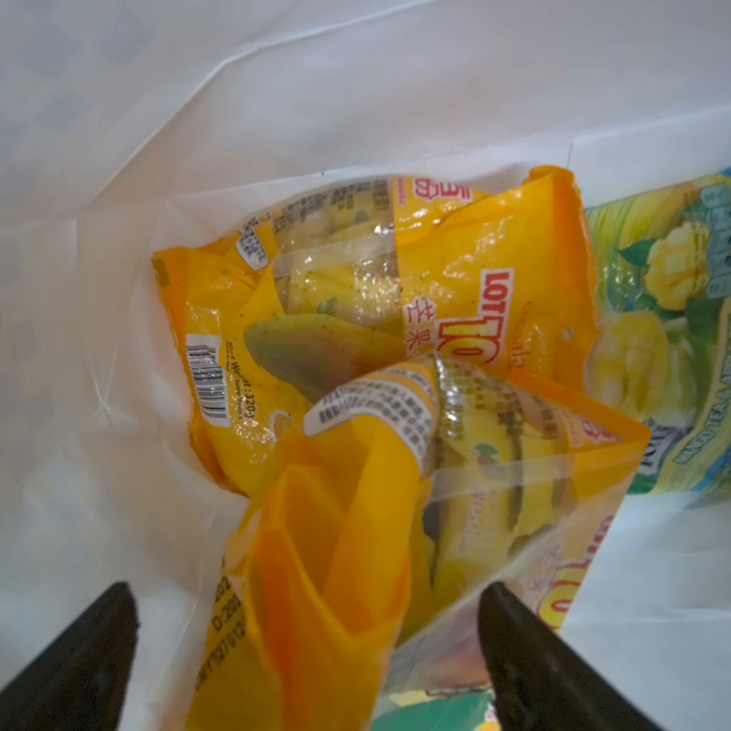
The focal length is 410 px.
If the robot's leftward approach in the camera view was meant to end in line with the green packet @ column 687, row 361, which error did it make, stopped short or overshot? Overshot.
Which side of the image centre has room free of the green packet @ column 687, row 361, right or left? Left.
